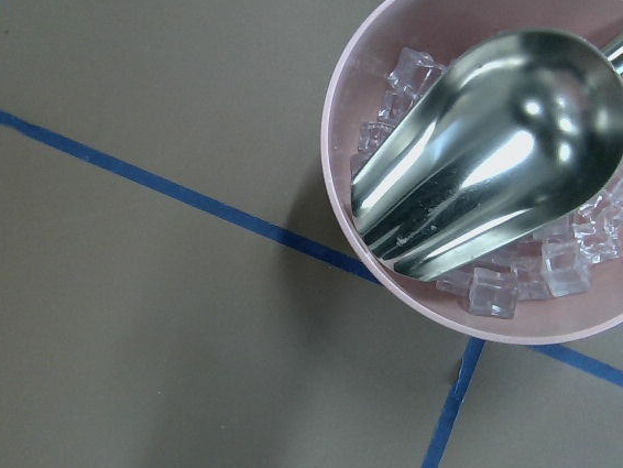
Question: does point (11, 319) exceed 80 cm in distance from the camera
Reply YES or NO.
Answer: NO

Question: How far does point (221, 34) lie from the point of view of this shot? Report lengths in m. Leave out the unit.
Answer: 0.362

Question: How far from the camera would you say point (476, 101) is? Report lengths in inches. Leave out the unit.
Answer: 10.6

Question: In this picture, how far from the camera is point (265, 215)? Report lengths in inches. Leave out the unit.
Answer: 13.6

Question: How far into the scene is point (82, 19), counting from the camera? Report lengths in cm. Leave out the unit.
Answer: 36.4

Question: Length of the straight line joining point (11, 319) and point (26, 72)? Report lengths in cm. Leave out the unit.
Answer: 16.9

